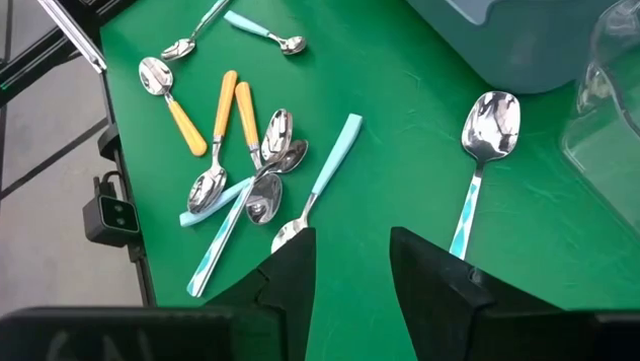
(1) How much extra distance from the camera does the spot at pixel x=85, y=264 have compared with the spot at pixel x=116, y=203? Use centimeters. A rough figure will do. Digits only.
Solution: 114
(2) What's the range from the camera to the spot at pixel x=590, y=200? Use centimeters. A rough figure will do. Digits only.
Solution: 24
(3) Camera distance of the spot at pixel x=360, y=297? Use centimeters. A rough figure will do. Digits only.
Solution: 27
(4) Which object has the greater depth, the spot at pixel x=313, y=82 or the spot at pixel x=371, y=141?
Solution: spot at pixel x=313, y=82
